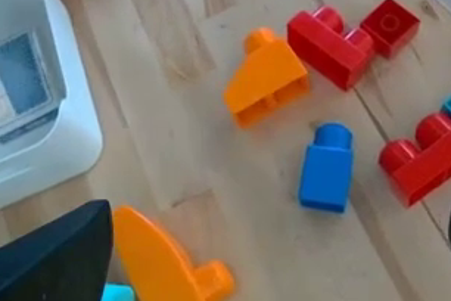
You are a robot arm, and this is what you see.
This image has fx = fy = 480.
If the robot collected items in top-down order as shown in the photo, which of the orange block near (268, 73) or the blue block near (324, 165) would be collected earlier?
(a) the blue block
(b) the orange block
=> b
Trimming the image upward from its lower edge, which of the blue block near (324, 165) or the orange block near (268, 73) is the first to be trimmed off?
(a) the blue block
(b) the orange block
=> a
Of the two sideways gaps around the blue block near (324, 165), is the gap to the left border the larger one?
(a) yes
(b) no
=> a
